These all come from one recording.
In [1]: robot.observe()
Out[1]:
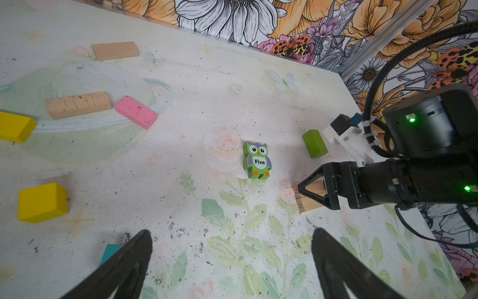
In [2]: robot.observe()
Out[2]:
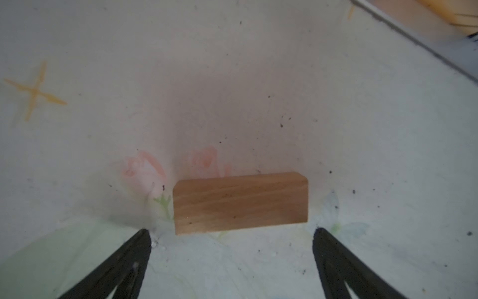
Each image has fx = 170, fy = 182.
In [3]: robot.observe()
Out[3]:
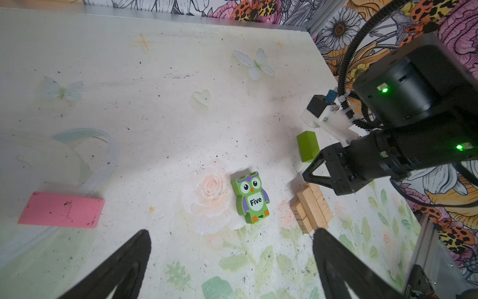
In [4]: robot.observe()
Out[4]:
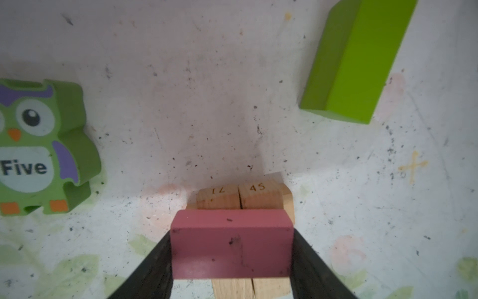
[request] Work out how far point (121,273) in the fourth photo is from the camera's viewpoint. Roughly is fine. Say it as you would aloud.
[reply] Thirteen centimetres
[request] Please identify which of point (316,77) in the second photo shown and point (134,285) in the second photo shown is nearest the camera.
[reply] Point (134,285) in the second photo shown
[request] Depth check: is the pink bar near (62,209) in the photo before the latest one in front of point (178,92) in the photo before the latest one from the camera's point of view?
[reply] Yes
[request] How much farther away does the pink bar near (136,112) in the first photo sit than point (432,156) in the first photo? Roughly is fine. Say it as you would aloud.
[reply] Ten centimetres
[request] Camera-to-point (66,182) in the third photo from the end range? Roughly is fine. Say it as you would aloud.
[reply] Ten centimetres
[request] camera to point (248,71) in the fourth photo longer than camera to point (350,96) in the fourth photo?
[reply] Yes
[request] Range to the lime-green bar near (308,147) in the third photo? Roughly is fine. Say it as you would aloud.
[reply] Thirty-seven centimetres
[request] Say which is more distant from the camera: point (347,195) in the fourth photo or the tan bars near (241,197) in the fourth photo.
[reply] Point (347,195) in the fourth photo
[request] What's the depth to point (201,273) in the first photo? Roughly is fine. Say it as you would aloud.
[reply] Twenty-three centimetres
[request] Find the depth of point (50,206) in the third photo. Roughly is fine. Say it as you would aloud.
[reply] Seventeen centimetres
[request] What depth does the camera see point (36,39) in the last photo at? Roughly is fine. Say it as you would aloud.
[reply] Nine centimetres
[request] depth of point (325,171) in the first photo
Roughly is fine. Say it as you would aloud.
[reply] Twenty-seven centimetres
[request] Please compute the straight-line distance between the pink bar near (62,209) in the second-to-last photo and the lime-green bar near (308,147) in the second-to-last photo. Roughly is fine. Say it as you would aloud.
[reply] Forty centimetres
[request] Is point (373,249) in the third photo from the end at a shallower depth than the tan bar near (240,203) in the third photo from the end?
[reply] No
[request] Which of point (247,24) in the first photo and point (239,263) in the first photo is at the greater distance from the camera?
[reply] Point (247,24) in the first photo
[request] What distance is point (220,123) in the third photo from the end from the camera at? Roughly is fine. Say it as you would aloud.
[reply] Ten centimetres
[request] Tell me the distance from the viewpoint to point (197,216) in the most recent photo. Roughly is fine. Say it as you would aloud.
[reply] Nine centimetres
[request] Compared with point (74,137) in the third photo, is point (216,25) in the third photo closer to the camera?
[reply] No
